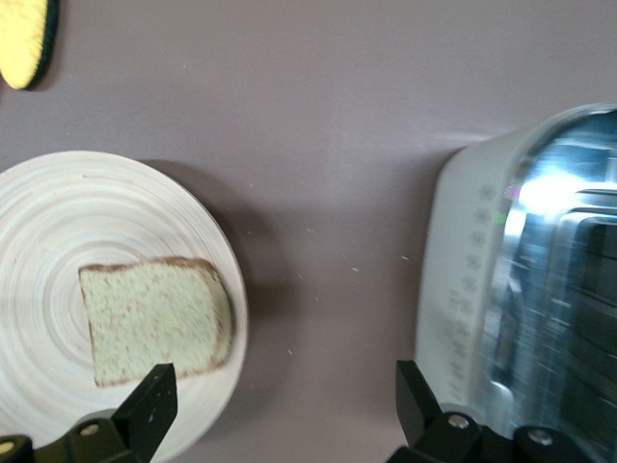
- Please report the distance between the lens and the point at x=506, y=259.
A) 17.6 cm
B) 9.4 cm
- A) 17.6 cm
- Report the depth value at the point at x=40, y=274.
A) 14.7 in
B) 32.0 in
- A) 14.7 in
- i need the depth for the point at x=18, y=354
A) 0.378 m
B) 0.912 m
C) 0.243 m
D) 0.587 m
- A) 0.378 m
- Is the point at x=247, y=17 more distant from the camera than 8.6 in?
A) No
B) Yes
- B) Yes
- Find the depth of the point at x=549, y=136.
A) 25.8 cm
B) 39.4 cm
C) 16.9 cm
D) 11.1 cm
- C) 16.9 cm
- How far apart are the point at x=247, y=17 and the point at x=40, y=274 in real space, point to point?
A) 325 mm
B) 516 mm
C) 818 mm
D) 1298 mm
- A) 325 mm
